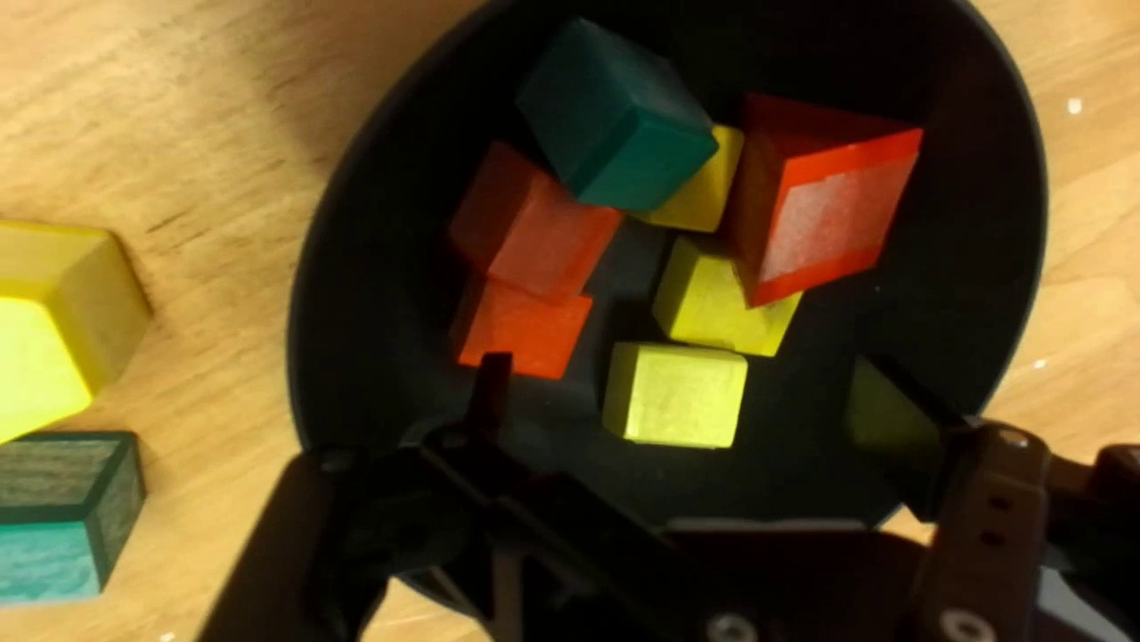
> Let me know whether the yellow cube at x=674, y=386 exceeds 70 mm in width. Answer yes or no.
no
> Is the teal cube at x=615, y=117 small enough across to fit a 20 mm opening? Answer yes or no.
no
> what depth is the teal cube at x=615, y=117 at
about 129 mm
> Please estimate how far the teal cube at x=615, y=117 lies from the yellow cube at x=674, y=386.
about 85 mm
